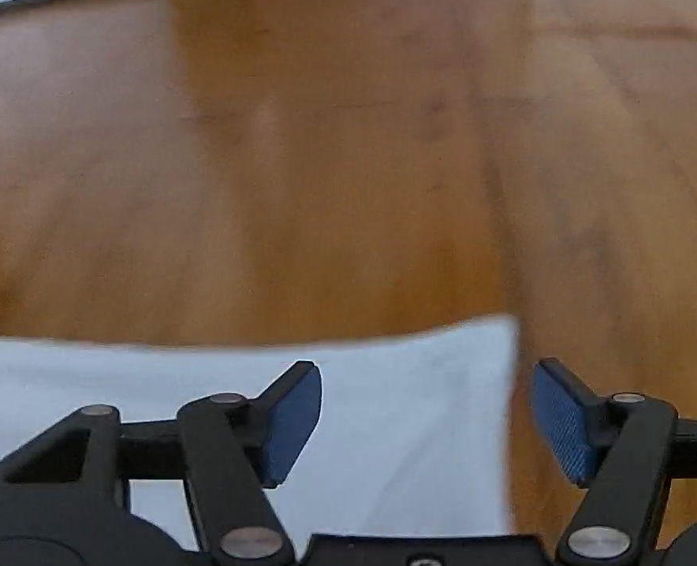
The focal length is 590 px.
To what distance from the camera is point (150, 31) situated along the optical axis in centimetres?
73.9

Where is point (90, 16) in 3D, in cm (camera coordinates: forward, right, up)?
(86.2, -45.8, 43.9)

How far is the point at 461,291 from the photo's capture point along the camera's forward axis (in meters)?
0.336

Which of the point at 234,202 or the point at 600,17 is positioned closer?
the point at 234,202

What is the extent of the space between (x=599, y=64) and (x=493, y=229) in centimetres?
28.3

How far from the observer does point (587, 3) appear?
64.2 cm

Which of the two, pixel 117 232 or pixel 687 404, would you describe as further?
pixel 117 232

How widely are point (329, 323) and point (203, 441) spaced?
246 mm

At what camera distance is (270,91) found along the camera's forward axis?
54.6 centimetres

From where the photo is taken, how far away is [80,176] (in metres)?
0.486

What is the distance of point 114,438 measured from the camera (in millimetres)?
87

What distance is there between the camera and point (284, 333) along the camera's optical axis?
13.04 inches

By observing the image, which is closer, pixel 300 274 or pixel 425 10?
pixel 300 274

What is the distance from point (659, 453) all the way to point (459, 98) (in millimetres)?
461

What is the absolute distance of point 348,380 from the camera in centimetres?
29.7

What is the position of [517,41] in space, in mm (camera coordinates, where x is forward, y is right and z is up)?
(572, 177, 259)

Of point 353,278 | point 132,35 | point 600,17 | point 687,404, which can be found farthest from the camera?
point 132,35

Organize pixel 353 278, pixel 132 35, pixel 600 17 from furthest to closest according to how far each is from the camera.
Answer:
1. pixel 132 35
2. pixel 600 17
3. pixel 353 278

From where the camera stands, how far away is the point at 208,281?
369 millimetres

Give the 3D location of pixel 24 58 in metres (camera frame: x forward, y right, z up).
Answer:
(0.774, -0.522, 0.333)

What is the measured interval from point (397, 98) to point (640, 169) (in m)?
0.224

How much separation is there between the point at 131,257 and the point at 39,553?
1.190ft

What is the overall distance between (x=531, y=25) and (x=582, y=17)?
0.075 metres
